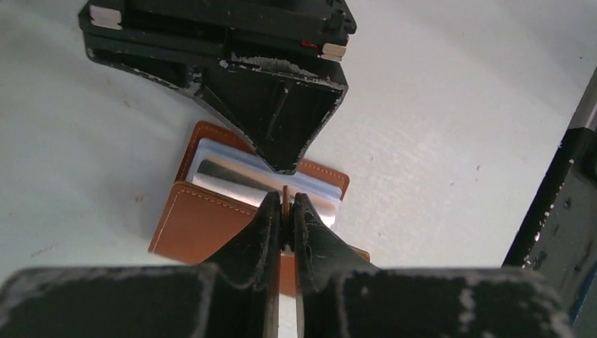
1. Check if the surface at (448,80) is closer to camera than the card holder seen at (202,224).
no
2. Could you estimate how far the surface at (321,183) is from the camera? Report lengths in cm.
23.7 cm or so.
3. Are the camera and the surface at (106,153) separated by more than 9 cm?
yes
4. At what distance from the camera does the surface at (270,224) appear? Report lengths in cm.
Looks like 10.5 cm.
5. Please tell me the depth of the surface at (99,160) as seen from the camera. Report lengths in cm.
It's roughly 21.0 cm from the lens.
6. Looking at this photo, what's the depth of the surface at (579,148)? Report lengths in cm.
The surface at (579,148) sits about 29.2 cm away.
